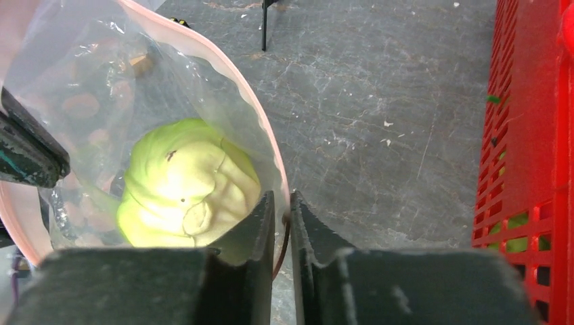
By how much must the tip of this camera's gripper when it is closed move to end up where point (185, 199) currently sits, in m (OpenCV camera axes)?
(-0.052, 0.002, 0.006)

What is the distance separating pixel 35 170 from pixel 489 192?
30.5cm

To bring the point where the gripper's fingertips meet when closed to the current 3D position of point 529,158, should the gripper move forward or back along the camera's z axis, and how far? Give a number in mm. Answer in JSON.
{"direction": "forward", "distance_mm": 20}

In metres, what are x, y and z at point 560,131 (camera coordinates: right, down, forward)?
(0.129, -0.015, 0.137)

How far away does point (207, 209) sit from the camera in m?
0.157

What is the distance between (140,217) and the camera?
157 mm

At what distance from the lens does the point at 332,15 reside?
1.466 feet

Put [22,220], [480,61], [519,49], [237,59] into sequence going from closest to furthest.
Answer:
[22,220] < [519,49] < [480,61] < [237,59]

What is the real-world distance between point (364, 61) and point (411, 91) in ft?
0.258

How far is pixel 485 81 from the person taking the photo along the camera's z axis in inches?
13.79

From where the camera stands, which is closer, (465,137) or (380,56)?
(465,137)

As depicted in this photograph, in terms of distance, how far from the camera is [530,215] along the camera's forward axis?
6.14 inches

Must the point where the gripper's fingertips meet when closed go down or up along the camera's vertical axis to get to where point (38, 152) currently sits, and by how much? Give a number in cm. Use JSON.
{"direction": "up", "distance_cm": 2.1}

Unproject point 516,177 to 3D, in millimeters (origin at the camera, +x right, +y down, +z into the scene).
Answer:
(147, 9, 185)

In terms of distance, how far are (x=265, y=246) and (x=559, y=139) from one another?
150mm

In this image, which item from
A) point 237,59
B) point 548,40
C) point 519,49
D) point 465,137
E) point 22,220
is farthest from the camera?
point 237,59

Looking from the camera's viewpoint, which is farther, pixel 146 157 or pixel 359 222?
pixel 359 222

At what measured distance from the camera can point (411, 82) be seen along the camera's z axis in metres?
0.375

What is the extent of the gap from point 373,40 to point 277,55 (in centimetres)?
14.2

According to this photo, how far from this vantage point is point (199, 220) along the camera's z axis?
0.512 feet

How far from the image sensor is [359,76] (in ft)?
1.303

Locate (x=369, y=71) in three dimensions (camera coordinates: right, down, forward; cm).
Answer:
(11.5, -12.5, 39.6)

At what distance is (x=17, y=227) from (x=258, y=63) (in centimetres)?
37.4

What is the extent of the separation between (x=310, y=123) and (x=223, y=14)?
0.917ft

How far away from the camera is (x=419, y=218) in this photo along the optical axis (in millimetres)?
317

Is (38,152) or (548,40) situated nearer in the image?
(38,152)

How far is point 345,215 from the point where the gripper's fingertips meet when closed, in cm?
20.7
